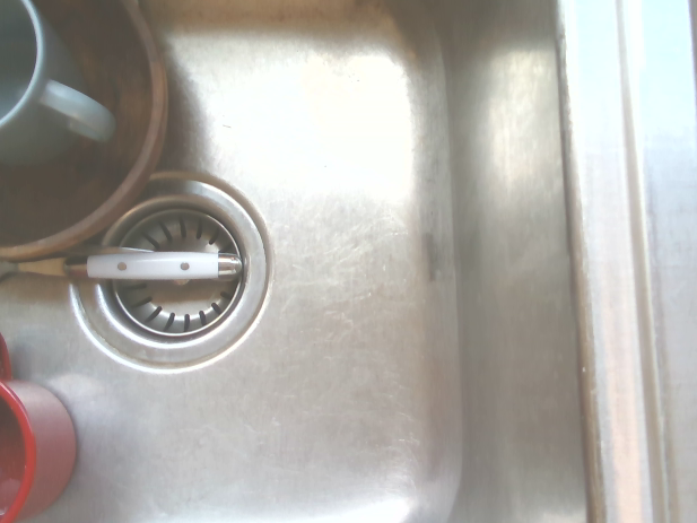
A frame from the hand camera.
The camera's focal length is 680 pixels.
**What's the camera depth reading for pixel (90, 293)? In m, please. Reply in plain English.**
Around 0.415m.

**Along the viewing direction, how far away is pixel (22, 472)? In m, please. Reply in plain English.**
Somewhere near 0.388m.

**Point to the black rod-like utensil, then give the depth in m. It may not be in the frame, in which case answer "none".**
none

**Depth to the basin floor at pixel (329, 220), please. In m, please. Reply in plain English. It may not be in the frame, in which case answer "none".**
It's roughly 0.422m from the lens.

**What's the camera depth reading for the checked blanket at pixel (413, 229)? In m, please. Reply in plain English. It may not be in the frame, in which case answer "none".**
none

